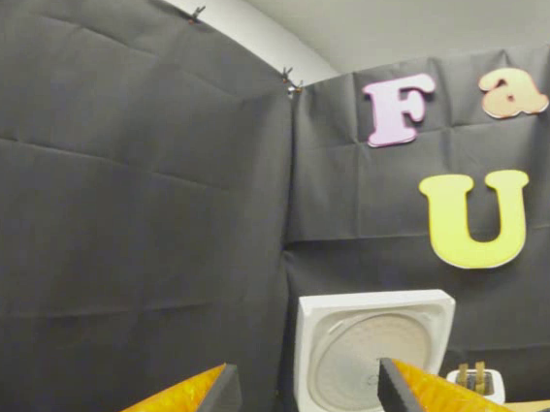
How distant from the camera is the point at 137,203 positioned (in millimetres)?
728

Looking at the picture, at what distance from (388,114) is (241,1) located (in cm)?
200.2

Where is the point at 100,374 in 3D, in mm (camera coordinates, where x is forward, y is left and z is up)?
(540, 424, -432)

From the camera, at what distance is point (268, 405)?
3.026 feet

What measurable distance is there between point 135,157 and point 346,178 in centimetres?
71.7

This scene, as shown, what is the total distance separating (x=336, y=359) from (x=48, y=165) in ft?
2.289

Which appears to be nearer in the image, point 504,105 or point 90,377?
point 90,377

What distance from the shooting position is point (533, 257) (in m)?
0.616

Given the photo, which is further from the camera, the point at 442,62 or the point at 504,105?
the point at 442,62

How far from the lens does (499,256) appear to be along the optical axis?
2.207 ft

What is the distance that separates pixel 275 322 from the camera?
1070 mm

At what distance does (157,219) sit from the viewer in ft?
2.539

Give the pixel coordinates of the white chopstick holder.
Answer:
(479, 380)

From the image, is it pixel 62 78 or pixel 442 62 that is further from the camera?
pixel 442 62

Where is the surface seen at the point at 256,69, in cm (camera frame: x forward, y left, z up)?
(124.0, 9.1, 68.2)

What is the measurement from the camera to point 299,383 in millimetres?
368

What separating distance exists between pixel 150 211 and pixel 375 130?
33.06 inches

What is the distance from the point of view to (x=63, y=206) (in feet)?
1.854
